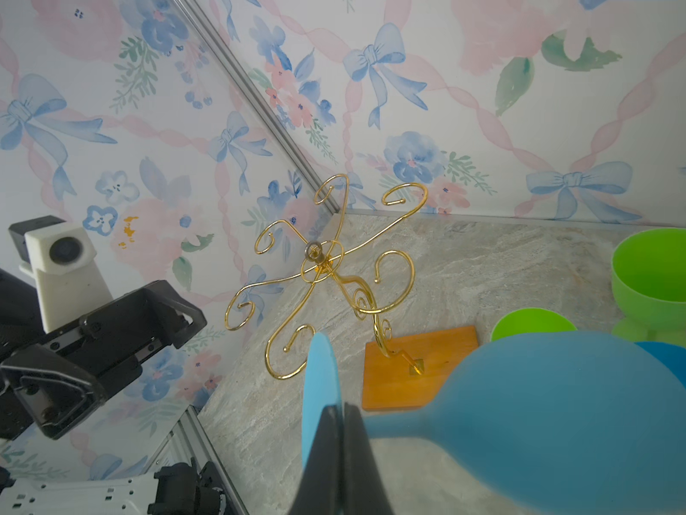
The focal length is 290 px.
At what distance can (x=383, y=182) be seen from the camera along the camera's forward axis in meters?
0.799

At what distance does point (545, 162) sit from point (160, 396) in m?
1.008

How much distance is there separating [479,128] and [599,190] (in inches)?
8.59

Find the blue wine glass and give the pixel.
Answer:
[575, 424]

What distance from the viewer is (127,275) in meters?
0.665

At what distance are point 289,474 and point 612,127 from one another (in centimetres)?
74.5

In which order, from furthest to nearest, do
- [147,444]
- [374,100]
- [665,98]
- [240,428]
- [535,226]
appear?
[147,444] > [240,428] > [374,100] > [535,226] > [665,98]

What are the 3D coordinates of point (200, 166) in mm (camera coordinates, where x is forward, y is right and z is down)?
(745, -370, -222)

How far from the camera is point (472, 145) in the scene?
0.561 m

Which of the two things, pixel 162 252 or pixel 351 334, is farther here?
pixel 162 252

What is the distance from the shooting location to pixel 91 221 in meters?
0.606

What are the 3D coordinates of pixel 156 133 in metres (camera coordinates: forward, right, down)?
(0.669, -0.436, -0.272)

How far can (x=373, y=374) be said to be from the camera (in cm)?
54.4

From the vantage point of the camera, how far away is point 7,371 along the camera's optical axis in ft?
0.627

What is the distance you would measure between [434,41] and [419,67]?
0.150 ft

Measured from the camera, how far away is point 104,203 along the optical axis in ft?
2.027

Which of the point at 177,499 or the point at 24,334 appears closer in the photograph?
the point at 24,334

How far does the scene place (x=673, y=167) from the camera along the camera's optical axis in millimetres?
408
